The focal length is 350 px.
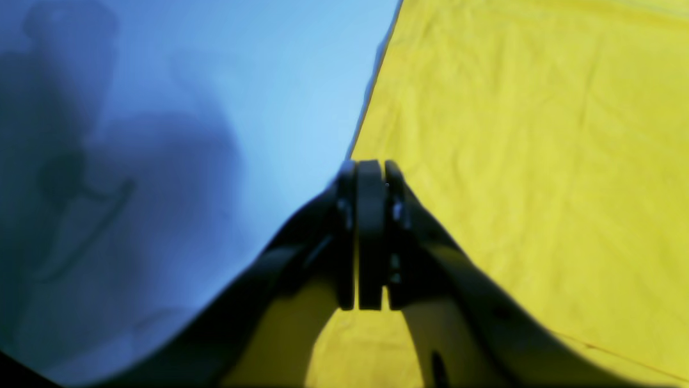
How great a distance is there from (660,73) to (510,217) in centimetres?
14.7

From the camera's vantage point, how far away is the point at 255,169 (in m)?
0.237

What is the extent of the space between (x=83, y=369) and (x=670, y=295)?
14.37 inches

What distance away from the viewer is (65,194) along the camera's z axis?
0.810 ft

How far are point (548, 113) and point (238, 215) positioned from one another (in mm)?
215

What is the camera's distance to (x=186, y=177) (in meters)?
0.240

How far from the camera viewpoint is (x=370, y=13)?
9.86 inches

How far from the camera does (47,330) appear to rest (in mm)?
236

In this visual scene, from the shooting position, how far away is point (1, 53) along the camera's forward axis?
0.272 m

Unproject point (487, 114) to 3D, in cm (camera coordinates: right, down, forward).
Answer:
(9.5, -5.3, 22.5)

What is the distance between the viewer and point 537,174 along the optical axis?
8.45 inches

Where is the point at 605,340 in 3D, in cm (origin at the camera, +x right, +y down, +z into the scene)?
(15.2, 8.6, 19.3)

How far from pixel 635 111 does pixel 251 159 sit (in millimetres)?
258

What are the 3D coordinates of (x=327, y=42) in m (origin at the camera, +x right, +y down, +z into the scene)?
(-0.012, -0.109, 0.250)

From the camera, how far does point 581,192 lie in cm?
21.0

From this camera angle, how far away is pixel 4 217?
9.71 inches

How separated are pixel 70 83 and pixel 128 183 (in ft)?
0.302

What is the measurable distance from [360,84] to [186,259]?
0.164 meters
